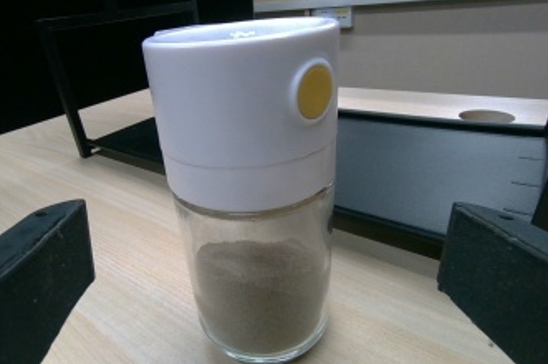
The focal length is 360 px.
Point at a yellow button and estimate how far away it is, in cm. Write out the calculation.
Position in the image: (313, 91)
Opposite edges: (314, 67), (314, 118)
Span in pixels = 118 − 67 = 51 px
Real span ≈ 1.4 cm
Depth = focal length × real span ÷ span in pixels = 360 × 1.4 ÷ 51 = 9.9 cm
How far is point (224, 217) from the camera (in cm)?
11.9
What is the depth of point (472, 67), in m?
1.344
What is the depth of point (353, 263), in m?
0.209
